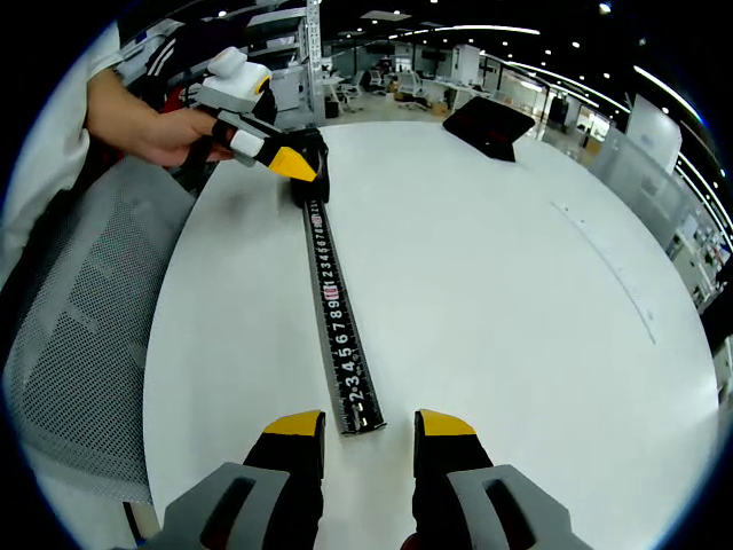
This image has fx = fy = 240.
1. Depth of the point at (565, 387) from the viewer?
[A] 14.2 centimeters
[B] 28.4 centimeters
[A]
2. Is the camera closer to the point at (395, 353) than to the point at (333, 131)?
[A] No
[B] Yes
[B]
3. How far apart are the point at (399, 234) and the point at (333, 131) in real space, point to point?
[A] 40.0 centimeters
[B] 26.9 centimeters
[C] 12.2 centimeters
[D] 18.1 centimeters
[A]
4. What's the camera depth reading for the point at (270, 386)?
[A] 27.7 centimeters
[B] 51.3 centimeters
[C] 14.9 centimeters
[C]
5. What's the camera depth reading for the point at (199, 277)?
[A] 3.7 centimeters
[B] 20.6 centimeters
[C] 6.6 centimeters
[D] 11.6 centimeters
[B]
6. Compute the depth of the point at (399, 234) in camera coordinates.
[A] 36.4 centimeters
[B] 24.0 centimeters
[B]
